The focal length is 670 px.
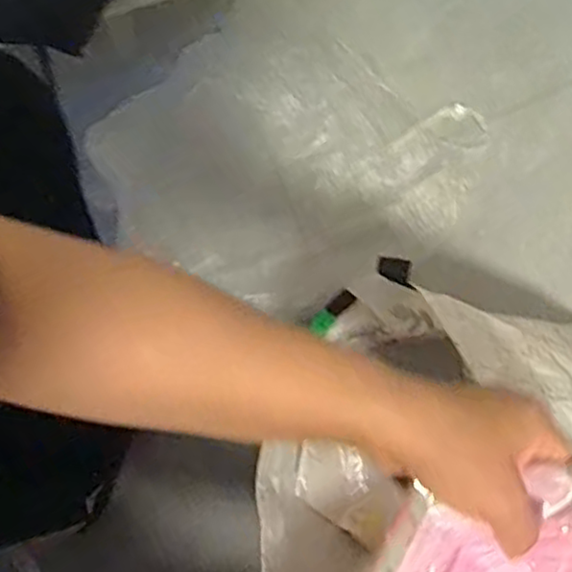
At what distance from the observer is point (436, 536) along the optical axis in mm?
366

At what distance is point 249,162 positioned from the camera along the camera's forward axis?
0.70 m

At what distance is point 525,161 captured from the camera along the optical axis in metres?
0.68

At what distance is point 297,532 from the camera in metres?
0.56

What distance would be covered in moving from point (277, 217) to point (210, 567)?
0.35 m

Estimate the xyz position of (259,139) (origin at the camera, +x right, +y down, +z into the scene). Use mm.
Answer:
(-24, -157, 697)

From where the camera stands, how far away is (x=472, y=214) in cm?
67.9

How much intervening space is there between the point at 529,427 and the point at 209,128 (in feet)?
1.53

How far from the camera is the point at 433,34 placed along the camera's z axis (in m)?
0.69

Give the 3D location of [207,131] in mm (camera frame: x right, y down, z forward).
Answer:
(-76, -161, 684)

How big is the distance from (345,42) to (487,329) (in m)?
0.36

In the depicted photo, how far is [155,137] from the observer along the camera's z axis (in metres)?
0.67

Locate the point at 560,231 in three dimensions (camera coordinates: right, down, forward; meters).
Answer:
(0.291, -0.059, 0.668)

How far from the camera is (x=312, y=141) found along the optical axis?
701mm

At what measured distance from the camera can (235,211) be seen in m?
0.70
